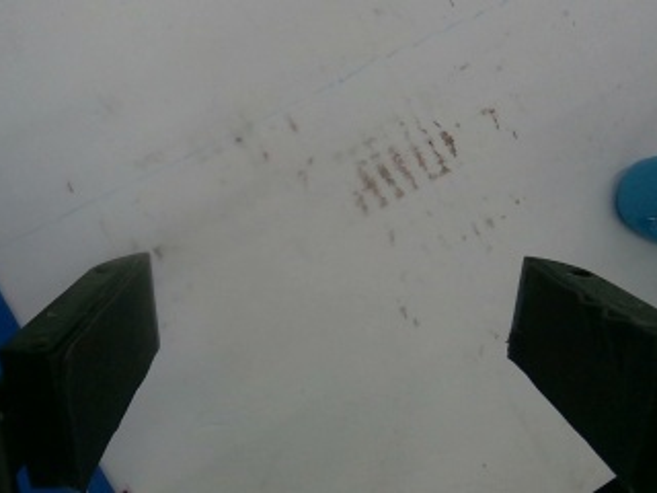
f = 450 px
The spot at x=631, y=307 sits 7.6 cm from the camera.
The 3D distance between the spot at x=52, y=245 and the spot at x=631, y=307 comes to 24.4 cm.
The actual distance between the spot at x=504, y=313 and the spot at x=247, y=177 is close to 17.5 cm.
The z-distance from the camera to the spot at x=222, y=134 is 24.3 cm.
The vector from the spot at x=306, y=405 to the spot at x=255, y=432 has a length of 3.2 cm.
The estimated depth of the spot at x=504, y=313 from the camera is 28.3 cm.
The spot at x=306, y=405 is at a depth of 25.3 cm.
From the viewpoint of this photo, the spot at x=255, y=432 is 24.7 cm away.
